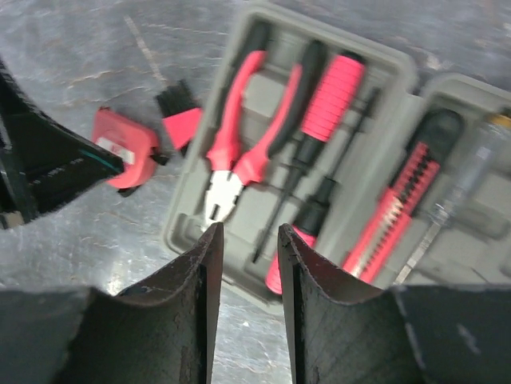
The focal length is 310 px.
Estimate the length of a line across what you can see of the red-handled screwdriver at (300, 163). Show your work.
Real size ~ 16.6 cm
Edge pixels: (253, 262), (354, 53)
Size in pixels = sqrt((354 - 253)**2 + (262 - 53)**2) = 232 px
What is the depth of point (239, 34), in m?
0.216
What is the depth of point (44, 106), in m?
0.307
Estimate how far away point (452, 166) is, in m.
0.196
